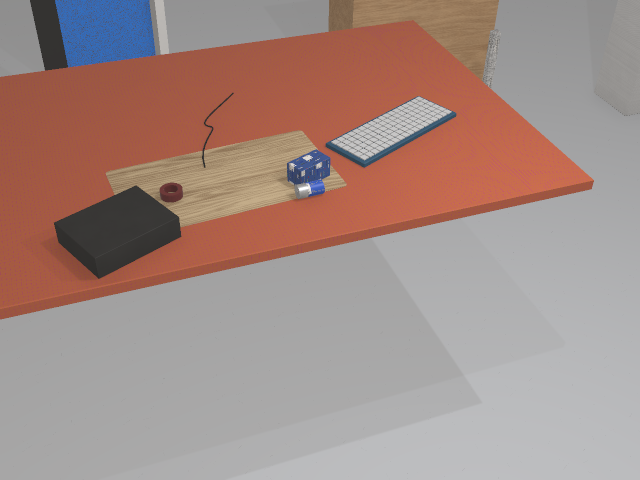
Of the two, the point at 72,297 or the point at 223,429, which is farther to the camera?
the point at 223,429

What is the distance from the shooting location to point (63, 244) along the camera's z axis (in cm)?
161.9

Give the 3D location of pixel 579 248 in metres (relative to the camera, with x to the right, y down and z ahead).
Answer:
(1.038, 0.034, 3.155)

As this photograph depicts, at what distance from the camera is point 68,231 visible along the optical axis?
158.2cm

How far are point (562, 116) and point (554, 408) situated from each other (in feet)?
6.360

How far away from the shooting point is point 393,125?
2.008m

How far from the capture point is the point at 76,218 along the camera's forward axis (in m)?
1.616

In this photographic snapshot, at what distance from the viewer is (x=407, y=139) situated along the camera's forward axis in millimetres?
1962

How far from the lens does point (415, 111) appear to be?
81.35 inches

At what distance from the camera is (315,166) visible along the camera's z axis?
5.898 feet

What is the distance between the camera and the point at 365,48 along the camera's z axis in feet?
7.874

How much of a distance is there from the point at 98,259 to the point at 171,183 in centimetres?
31.9

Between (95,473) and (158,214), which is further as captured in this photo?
(95,473)

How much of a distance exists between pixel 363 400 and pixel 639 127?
2.277 metres

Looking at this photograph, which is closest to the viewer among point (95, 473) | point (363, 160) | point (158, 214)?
point (158, 214)

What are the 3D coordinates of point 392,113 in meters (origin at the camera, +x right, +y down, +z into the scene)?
(0.189, -0.330, 2.056)

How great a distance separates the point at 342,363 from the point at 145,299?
0.773m

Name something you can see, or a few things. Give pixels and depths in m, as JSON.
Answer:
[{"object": "keyboard", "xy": [390, 131], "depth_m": 1.984}, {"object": "battery", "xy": [309, 189], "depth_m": 1.761}]
